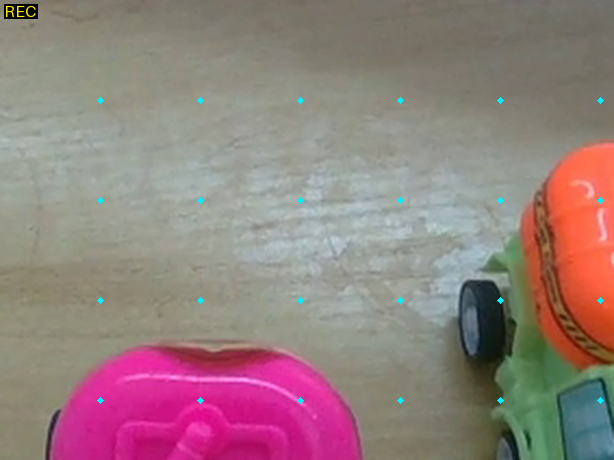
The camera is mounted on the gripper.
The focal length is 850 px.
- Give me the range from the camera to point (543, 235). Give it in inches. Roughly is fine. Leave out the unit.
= 5
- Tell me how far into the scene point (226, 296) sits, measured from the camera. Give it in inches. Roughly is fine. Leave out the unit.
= 6
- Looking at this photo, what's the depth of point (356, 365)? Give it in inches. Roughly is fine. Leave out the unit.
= 5
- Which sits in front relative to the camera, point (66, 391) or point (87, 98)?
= point (66, 391)
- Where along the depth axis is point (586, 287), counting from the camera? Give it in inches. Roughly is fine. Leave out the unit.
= 4
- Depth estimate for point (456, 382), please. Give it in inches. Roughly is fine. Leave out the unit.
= 5
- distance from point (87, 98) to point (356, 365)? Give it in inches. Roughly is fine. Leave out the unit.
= 3
